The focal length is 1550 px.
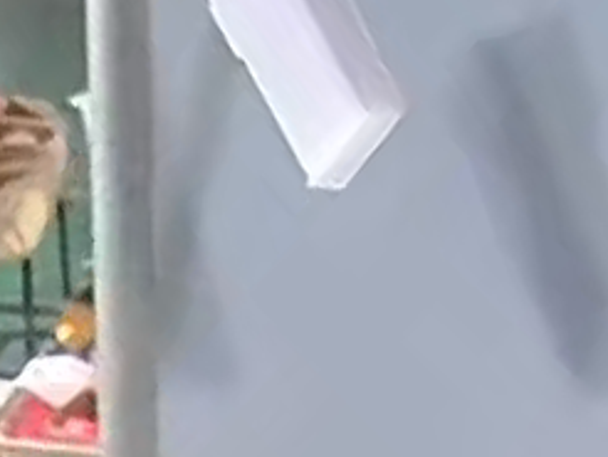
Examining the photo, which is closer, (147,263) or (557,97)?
(557,97)

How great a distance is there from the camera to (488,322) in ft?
5.344

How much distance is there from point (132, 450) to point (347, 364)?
0.260 metres

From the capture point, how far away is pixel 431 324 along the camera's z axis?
1.648 m

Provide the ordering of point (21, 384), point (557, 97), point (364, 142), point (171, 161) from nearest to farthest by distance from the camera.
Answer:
point (364, 142), point (557, 97), point (171, 161), point (21, 384)

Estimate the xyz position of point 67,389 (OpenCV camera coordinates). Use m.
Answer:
(-0.404, 0.276, 2.654)

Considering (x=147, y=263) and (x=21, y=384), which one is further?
(x=21, y=384)

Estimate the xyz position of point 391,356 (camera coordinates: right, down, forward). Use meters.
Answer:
(0.093, 0.137, 1.695)

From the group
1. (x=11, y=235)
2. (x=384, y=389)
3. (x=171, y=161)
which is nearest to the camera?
(x=171, y=161)

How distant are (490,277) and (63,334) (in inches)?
51.93

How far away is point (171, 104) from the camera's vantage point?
1.467m

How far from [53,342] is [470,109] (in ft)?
4.816

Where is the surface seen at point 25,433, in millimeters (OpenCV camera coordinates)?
(-448, 332, 2497)

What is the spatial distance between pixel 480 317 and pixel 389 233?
13.7 cm

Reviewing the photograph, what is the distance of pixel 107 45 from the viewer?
1450 mm

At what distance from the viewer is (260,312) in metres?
1.645

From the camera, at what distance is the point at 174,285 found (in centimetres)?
160.3

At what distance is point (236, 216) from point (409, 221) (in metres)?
0.172

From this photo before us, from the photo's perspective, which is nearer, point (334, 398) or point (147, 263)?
point (147, 263)

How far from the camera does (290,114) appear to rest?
35.31 inches

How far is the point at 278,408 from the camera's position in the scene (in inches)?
68.99

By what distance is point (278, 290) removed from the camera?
5.379ft

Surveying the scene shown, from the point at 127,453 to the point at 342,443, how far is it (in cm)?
25.2
